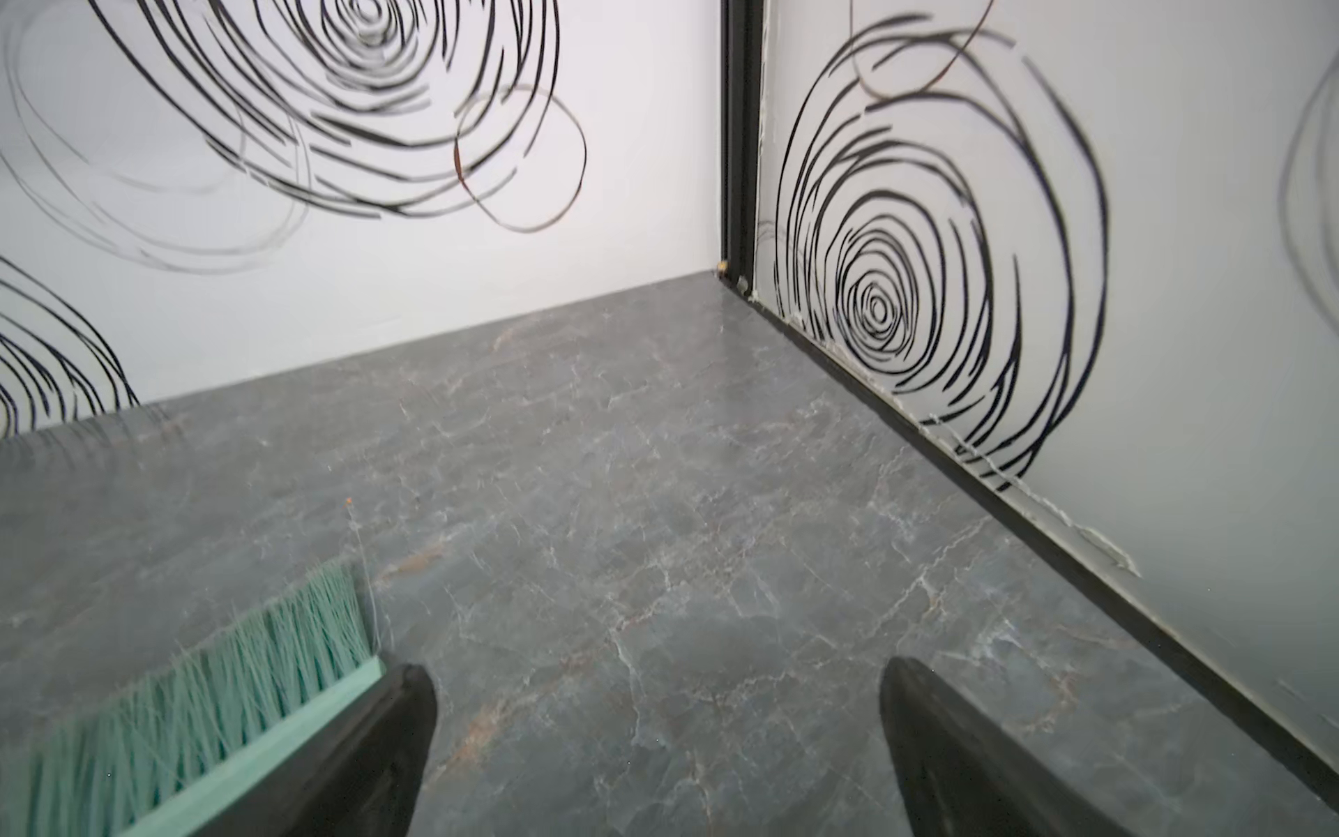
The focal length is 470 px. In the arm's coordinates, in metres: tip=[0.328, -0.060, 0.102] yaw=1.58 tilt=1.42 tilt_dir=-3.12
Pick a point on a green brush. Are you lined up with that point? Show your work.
Green brush: at (141, 768)
Going straight down, the gripper lands: below the picture
Offset right in the picture ≈ -0.210 m
Offset up in the picture ≈ 0.029 m
Picture right, in the arm's axes = (cos(yaw), sin(yaw)) = (cos(1.58), sin(1.58)) = (-0.009, 1.000)
Picture up, in the arm's axes = (-sin(yaw), cos(yaw)) = (-1.000, -0.009)
Move = offset right * picture right + offset up * picture up = -0.210 * (-0.009, 1.000) + 0.029 * (-1.000, -0.009) = (-0.027, -0.210) m
New position = tip + move = (0.328, -0.060) + (-0.027, -0.210) = (0.301, -0.270) m
Length of the move = sqrt((-0.027)^2 + (-0.210)^2) = 0.212 m
Lined up (within 0.02 m)? 0.212 >= 0.02, so no
